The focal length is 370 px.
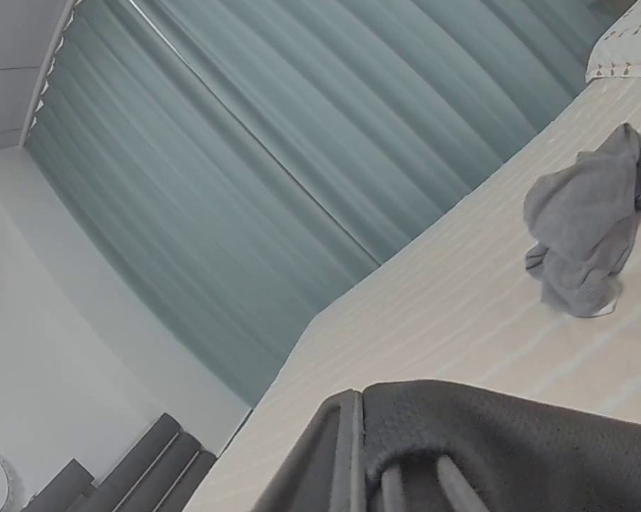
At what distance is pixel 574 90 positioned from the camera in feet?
4.006

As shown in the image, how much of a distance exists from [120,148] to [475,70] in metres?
2.109

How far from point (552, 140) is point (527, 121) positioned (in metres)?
0.522

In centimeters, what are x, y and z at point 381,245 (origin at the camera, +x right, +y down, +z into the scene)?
(30.0, -4.9, 180.9)

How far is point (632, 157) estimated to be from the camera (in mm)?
401

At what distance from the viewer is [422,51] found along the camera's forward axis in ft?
4.505

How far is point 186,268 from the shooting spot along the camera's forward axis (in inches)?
91.83

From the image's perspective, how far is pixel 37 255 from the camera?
2.267 meters

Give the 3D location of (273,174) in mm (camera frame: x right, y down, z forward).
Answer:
(-245, -411, 1846)

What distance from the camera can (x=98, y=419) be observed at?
7.521ft

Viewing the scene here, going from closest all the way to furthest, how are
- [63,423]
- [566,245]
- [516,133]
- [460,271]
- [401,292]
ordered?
[566,245] → [460,271] → [401,292] → [516,133] → [63,423]

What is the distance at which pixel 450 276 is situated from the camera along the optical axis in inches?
32.30

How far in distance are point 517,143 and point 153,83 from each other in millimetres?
1948

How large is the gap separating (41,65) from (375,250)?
2653mm

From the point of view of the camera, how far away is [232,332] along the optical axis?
2.422m

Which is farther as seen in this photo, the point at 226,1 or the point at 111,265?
the point at 111,265

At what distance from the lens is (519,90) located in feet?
4.275

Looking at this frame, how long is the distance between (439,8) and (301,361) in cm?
150.1

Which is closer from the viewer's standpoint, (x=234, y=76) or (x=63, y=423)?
(x=234, y=76)

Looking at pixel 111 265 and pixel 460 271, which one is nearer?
pixel 460 271

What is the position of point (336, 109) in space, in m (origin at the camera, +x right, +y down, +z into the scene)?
(0.067, -0.671, 1.605)

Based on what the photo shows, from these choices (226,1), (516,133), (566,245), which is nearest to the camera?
(566,245)

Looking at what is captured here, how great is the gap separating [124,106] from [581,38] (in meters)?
2.457
